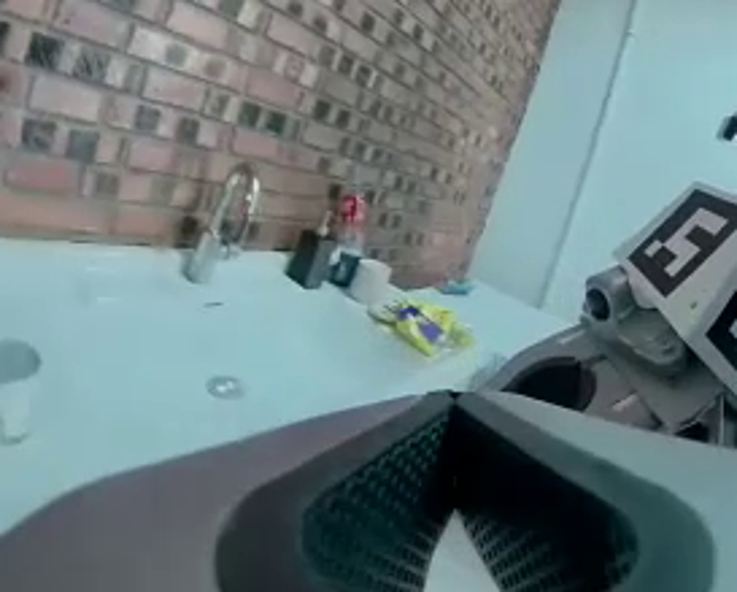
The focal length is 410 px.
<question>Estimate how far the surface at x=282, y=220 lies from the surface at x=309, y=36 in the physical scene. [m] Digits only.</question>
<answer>0.432</answer>
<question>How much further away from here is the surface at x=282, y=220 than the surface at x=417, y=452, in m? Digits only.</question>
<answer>0.890</answer>
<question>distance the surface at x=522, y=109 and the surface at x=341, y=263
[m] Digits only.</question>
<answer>1.259</answer>
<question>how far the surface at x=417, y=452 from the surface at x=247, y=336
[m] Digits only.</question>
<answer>0.671</answer>
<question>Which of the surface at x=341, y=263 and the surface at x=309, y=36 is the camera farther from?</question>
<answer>surface at x=341, y=263</answer>
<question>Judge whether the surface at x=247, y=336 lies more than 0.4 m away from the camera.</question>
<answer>Yes</answer>
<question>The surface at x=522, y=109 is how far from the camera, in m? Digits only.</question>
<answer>1.672</answer>
